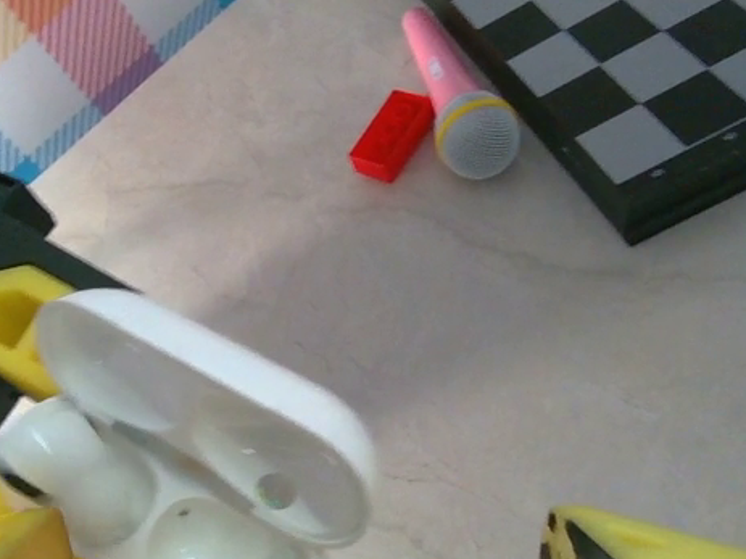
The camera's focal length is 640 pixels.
Should the lid be moved right or left so that it lands in the horizontal middle of the photo? Right.
In the camera image, which side of the hand is the pink toy microphone on: right or left? Right.
If you use the board at (646, 37) as a reference, is the lid on the left or the right in the photo? Left.
